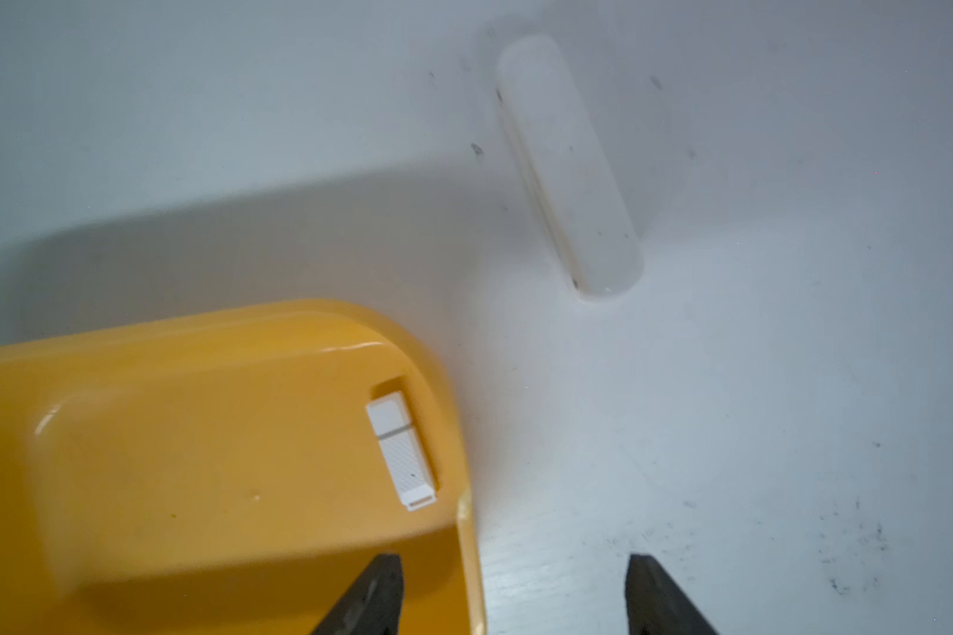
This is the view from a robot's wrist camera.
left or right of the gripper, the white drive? left
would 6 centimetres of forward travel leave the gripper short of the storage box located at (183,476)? yes
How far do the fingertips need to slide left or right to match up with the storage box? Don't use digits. left: seventeen centimetres
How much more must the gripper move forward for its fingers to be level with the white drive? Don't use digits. nine centimetres
